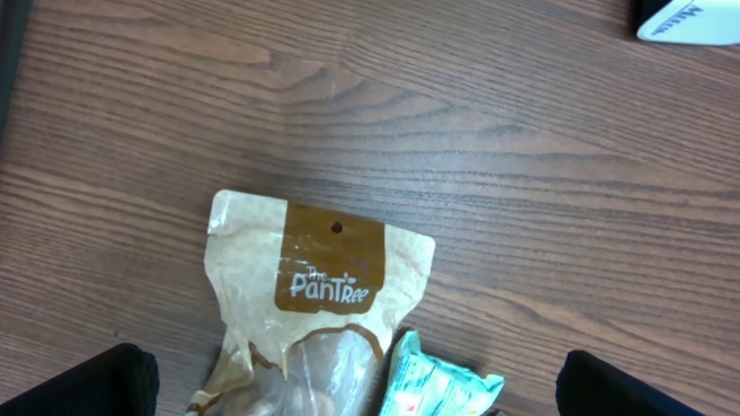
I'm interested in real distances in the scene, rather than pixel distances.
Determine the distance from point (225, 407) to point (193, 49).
About 23.8 cm
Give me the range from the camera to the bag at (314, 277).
About 24.8 cm
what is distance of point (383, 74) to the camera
About 30.2 cm
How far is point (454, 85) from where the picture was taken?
About 30.8 cm
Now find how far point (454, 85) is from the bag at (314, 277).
About 16.8 cm
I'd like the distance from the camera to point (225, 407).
About 25.9 cm
